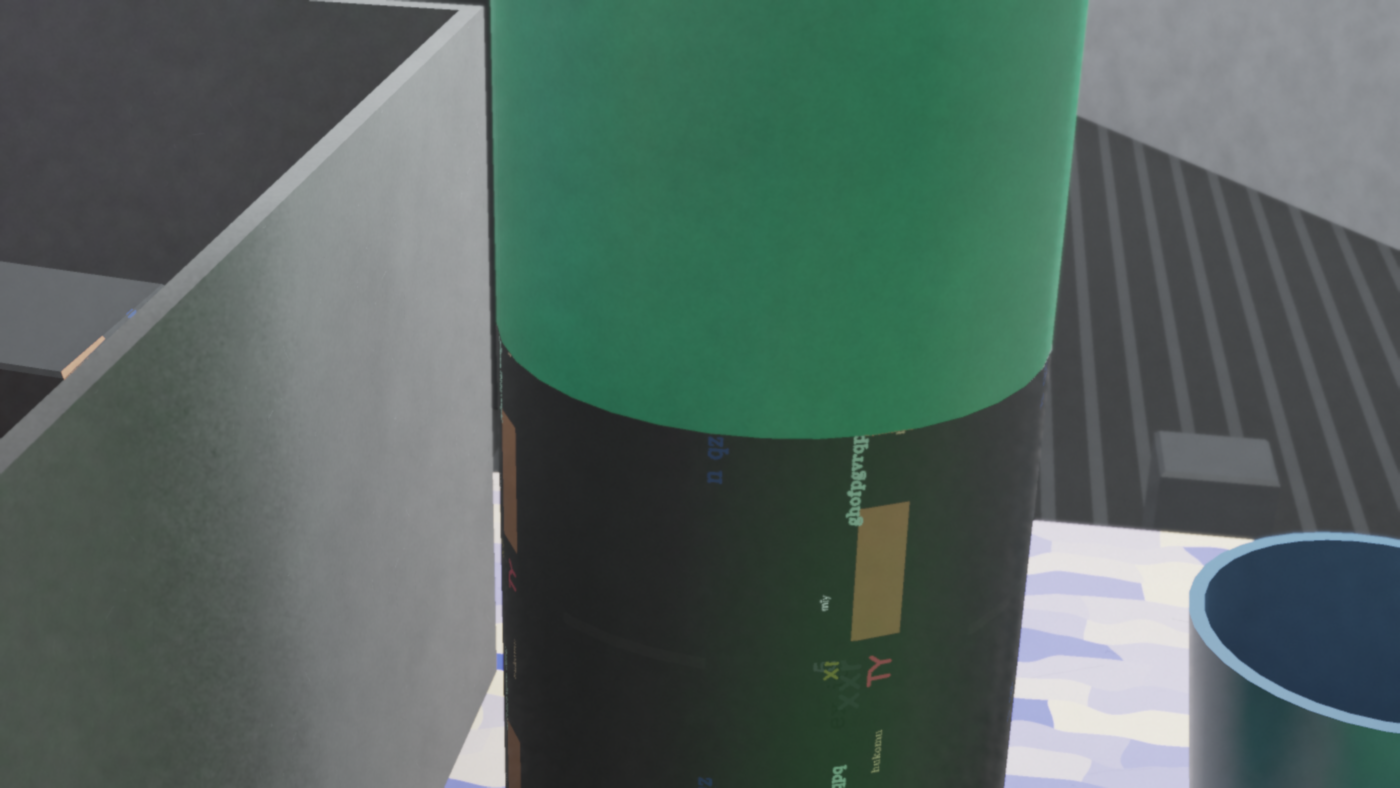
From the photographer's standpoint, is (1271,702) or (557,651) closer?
(557,651)

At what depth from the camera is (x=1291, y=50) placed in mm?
3158

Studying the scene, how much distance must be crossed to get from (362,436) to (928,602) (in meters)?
0.125

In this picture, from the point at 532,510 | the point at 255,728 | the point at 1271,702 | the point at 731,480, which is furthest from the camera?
the point at 1271,702

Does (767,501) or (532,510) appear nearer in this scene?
(767,501)

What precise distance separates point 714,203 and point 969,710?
0.322 ft

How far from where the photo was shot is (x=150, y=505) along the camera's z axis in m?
0.279

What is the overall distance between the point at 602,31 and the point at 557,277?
3.8cm

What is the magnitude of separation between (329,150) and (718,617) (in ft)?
0.366

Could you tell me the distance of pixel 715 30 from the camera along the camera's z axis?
0.259 m

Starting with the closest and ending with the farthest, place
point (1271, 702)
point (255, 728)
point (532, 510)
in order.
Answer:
point (532, 510) → point (255, 728) → point (1271, 702)

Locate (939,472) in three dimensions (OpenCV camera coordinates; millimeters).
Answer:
(35, 11, 291)

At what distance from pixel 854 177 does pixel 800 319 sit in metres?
0.021

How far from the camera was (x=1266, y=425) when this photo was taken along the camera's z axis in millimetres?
2473

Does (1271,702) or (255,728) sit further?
(1271,702)

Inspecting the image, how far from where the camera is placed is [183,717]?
0.298m

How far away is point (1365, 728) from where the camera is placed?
0.345 metres

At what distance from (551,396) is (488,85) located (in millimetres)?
2030

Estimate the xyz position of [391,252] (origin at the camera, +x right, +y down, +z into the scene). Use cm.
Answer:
(-5.9, -2.7, 38.4)

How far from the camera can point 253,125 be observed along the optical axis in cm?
45.2

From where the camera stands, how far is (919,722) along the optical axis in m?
0.310

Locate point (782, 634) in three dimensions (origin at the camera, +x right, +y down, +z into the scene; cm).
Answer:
(1.2, 3.5, 29.5)

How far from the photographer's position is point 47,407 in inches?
9.86
